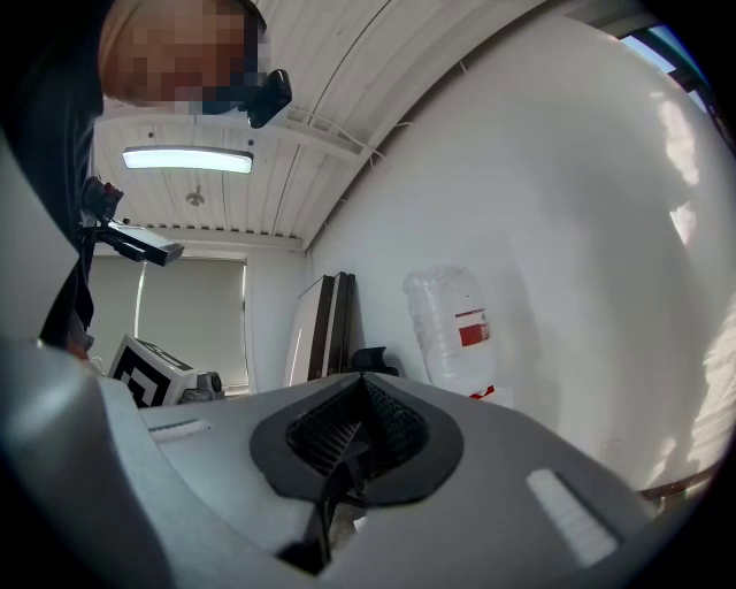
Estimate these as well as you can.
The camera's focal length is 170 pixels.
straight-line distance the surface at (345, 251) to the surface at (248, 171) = 1.15 m.
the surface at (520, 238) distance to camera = 0.59 m.
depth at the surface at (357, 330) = 1.55 m.
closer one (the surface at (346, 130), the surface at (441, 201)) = The surface at (441, 201).
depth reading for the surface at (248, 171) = 1.07 m.
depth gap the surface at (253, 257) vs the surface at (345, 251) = 0.43 m.
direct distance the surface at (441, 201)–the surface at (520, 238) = 0.50 m.
